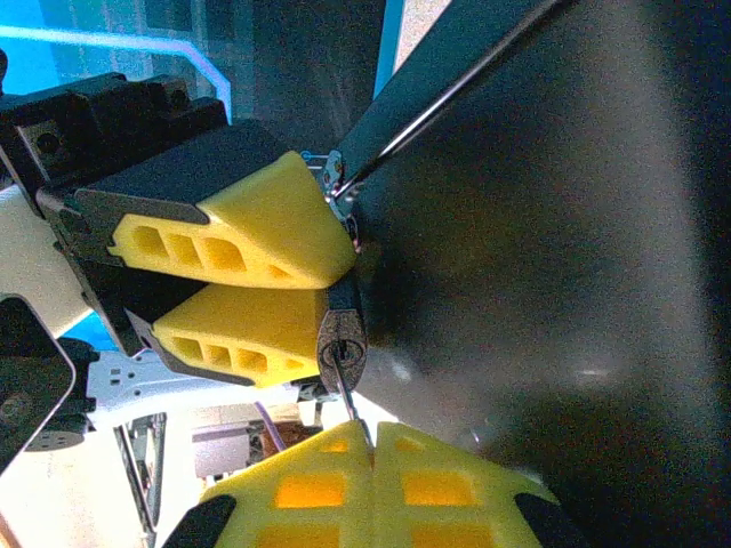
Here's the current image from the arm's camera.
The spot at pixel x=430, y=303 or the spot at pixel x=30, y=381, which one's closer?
spot at pixel x=430, y=303
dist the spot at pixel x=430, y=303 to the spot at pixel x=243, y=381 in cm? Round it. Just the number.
9
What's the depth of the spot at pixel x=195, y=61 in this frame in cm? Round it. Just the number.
58
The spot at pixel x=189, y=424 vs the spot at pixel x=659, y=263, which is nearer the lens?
spot at pixel x=659, y=263
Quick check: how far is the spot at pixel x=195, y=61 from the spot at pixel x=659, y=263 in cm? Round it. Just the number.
66
